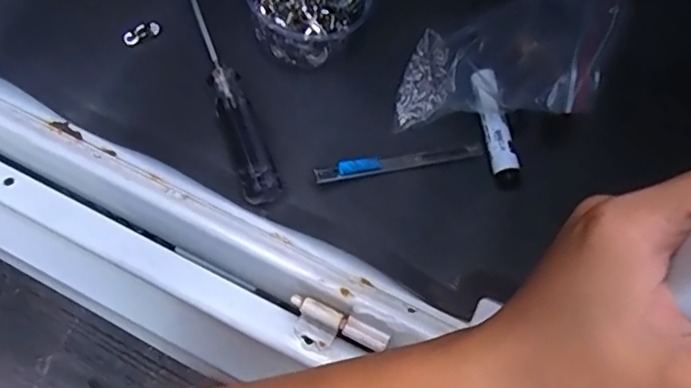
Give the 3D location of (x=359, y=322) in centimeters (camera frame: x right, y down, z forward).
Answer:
(0.8, 8.5, 38.7)

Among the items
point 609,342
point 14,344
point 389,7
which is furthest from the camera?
point 14,344

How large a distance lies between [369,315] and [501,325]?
0.439 ft

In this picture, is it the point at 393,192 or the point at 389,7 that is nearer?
the point at 393,192

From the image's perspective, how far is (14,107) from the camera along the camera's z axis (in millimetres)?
411

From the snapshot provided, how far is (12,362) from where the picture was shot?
105.3 centimetres

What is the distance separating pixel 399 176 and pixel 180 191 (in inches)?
6.02

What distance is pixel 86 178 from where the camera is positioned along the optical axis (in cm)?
42.6

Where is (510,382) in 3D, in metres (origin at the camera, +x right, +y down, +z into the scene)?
(0.065, 0.075, 0.238)

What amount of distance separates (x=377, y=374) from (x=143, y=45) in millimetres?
318

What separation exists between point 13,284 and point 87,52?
0.814 metres

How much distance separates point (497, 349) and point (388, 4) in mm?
454

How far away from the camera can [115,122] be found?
1.376ft

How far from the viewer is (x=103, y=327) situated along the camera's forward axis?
1.091m

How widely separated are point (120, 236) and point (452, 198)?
0.800 ft

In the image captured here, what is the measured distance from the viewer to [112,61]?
459 millimetres

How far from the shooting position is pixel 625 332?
21.4cm

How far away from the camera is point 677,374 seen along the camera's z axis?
0.204 metres

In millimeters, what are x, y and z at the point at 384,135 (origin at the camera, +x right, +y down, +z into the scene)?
(26, -41, 421)

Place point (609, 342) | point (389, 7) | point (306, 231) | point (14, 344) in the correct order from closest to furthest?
point (609, 342) → point (306, 231) → point (389, 7) → point (14, 344)

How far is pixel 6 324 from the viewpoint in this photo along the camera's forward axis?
108.2cm

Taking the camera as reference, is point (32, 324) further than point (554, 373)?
Yes

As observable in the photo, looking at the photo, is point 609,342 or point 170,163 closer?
point 609,342
